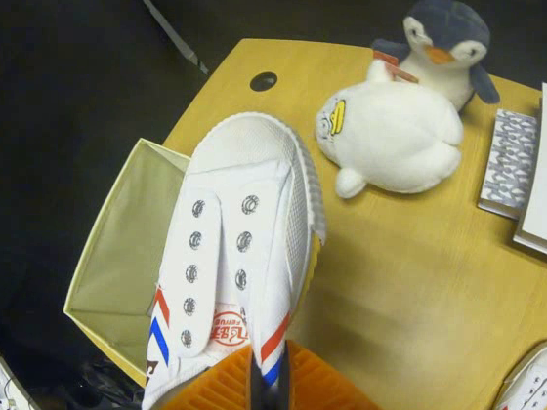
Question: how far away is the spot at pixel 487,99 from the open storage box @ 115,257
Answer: Approximately 53.6 centimetres.

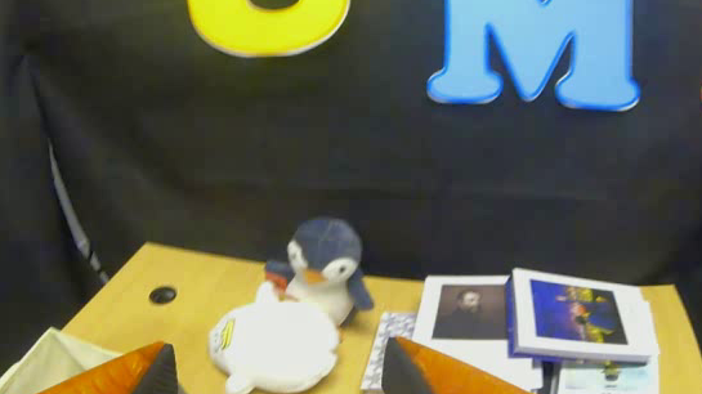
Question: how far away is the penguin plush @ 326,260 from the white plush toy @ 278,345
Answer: Approximately 14.5 centimetres.

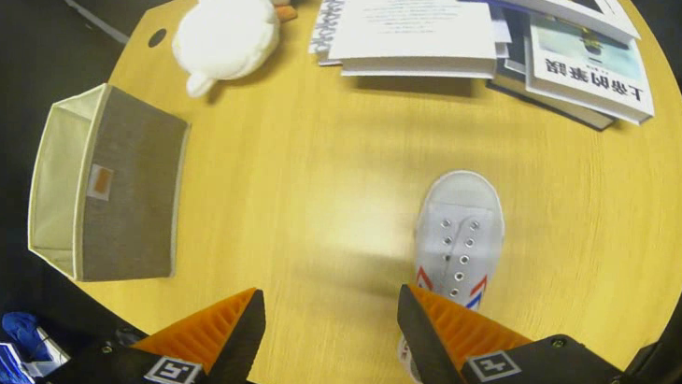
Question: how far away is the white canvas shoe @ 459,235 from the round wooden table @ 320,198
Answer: Approximately 16.5 centimetres.

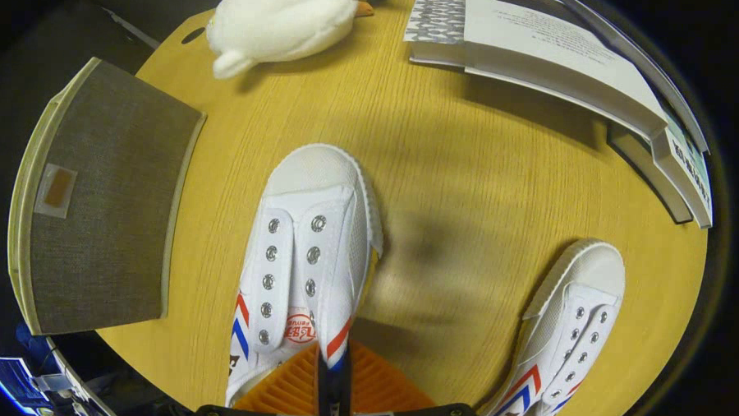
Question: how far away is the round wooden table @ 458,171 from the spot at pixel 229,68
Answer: Approximately 24.3 centimetres.

